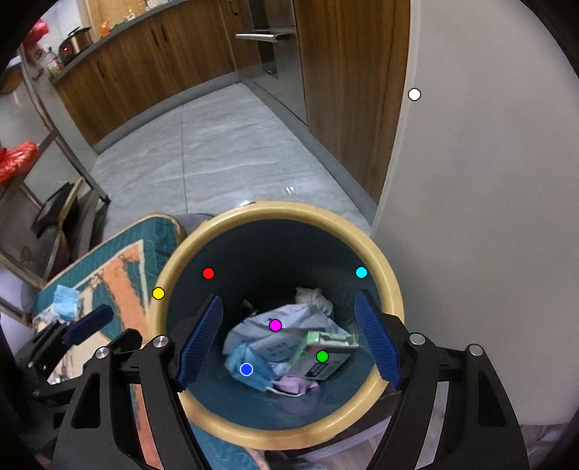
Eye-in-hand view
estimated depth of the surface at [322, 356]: 26.3 centimetres
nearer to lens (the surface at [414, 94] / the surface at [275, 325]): The surface at [414, 94]
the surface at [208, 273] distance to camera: 27.2 centimetres
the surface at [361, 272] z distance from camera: 22.7 centimetres
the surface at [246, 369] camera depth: 27.8 centimetres
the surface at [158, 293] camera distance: 21.1 centimetres
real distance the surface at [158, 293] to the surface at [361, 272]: 22.4 centimetres
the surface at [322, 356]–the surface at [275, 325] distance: 7.5 centimetres
